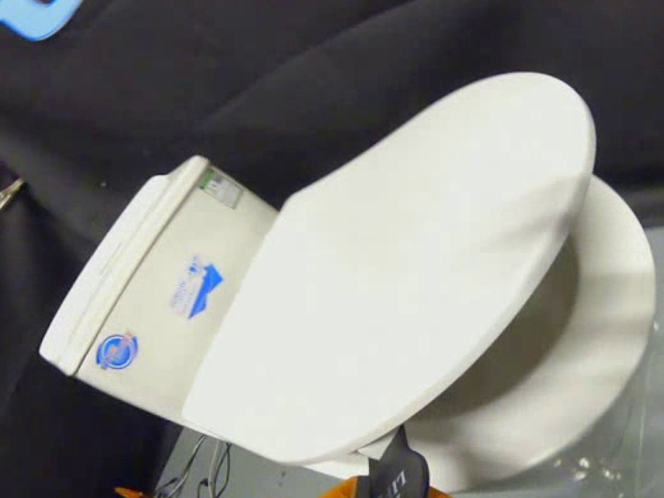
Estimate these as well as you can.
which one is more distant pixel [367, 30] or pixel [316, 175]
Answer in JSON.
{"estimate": "pixel [316, 175]"}
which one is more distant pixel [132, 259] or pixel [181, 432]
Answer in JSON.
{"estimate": "pixel [181, 432]"}
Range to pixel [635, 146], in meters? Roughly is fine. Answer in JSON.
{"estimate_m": 0.52}
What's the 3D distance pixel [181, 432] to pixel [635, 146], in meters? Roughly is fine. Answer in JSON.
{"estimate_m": 1.57}
